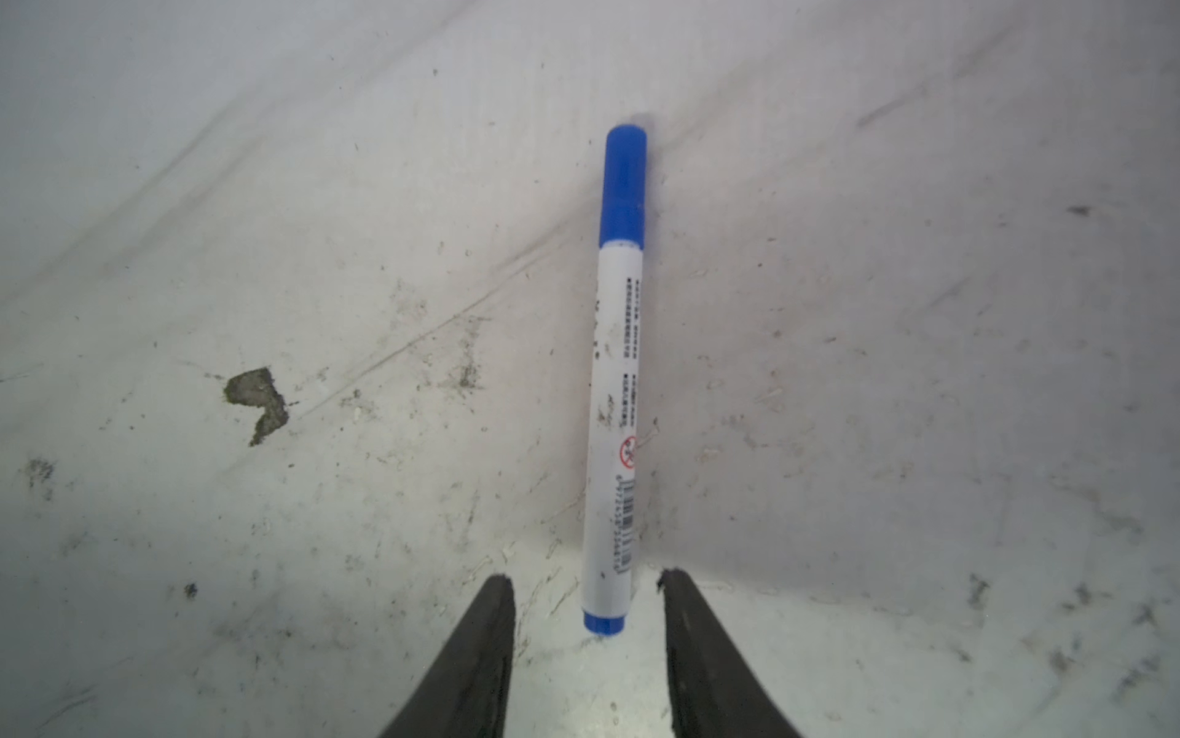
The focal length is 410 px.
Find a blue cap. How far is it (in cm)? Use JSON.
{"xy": [624, 178], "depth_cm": 12.4}
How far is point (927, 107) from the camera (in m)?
0.118
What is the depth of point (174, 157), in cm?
18.0
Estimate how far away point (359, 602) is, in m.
0.143
